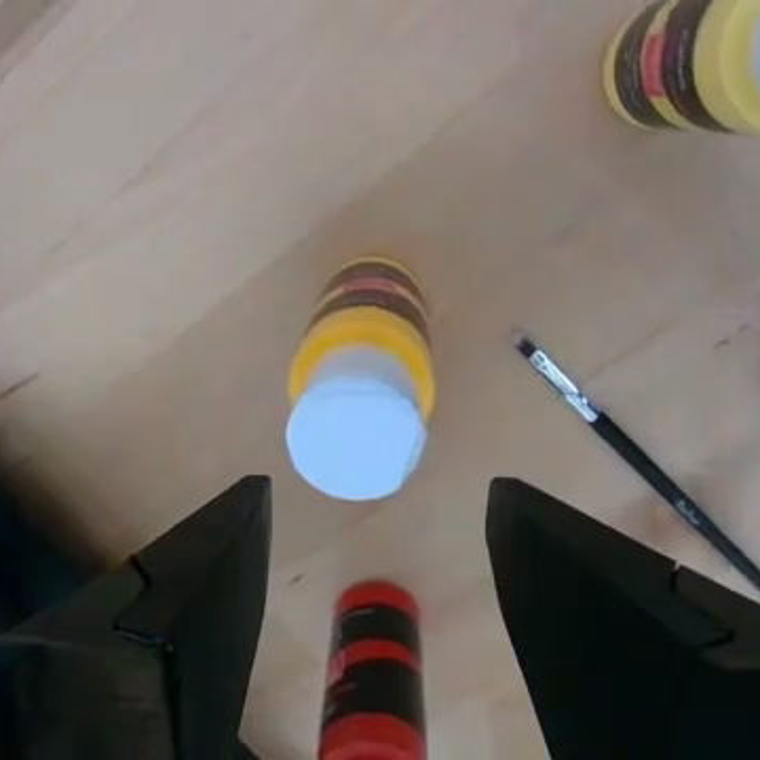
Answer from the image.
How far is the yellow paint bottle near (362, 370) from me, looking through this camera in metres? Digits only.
0.13
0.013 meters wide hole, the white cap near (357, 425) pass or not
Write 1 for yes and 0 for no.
0
